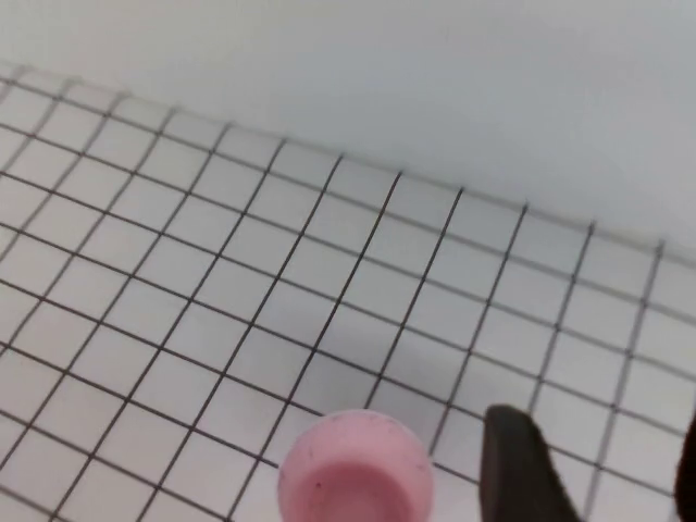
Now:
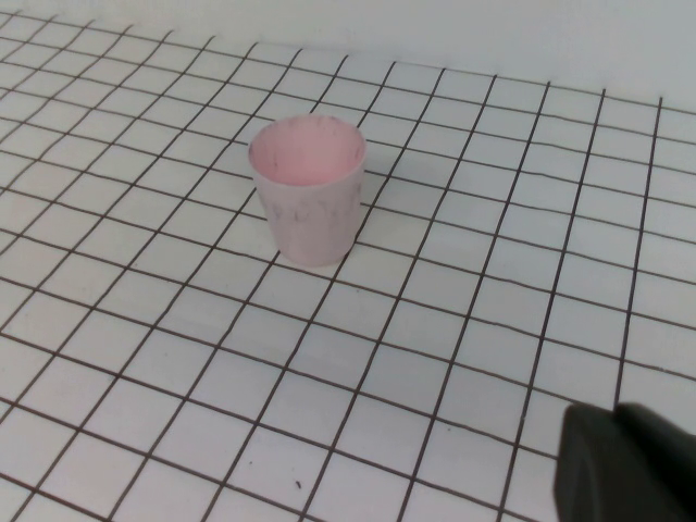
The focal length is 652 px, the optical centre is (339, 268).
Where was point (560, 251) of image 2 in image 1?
out of view
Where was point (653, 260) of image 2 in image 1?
out of view
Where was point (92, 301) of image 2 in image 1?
out of view
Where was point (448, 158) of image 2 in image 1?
[527, 374]
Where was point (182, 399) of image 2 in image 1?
out of view
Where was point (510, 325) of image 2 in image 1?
out of view
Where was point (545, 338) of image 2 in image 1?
out of view
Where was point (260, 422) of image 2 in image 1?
out of view
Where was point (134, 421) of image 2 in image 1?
out of view
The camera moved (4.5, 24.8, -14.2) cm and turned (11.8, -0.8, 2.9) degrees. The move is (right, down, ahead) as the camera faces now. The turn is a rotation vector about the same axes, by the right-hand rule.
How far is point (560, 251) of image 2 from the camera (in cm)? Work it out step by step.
Match in image 1: out of view, so can't triangulate
Depth ≈ 48.8 cm
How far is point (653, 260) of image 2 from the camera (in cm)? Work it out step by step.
Match in image 1: out of view, so can't triangulate
Depth ≈ 47.9 cm
